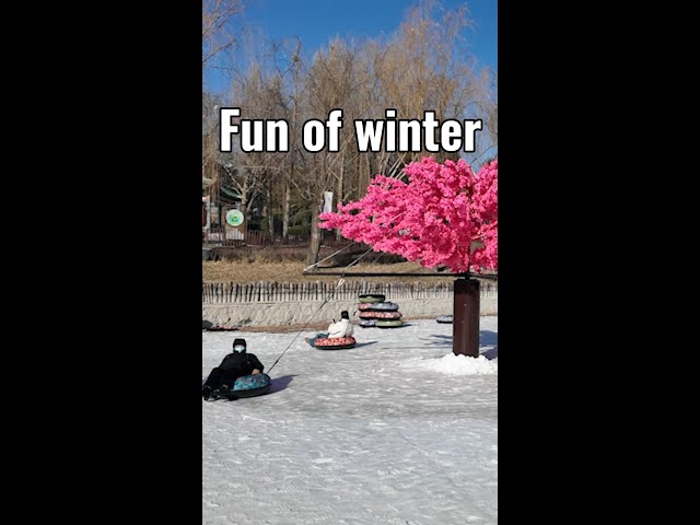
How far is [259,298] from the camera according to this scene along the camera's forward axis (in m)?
17.4

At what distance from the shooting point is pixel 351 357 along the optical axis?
11641 millimetres

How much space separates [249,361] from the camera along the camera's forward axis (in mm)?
8773

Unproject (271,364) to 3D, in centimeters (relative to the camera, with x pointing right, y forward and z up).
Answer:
(-142, 1094, -185)

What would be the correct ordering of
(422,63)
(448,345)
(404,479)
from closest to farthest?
(404,479) → (448,345) → (422,63)

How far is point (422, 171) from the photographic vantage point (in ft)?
31.6

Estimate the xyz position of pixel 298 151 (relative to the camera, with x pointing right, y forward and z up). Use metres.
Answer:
(-2.13, 24.80, 4.56)

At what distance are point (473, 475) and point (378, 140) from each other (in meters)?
6.69

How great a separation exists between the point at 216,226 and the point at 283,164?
6.49 metres

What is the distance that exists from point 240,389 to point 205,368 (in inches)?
99.5

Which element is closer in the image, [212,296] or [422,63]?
[212,296]

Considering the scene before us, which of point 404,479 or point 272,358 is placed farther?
point 272,358

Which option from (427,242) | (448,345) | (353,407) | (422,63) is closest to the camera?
(353,407)

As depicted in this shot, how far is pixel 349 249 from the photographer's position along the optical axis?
1027 inches

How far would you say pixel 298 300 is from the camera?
707 inches

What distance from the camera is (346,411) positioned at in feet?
25.1

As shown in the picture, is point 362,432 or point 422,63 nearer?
point 362,432

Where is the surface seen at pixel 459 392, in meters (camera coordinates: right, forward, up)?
(1.57, 8.62, -1.85)

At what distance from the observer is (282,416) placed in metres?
7.45

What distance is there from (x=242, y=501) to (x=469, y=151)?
7.80m

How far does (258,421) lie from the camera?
23.6 feet

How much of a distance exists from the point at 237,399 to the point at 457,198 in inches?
177

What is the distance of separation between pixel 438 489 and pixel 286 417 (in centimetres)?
294
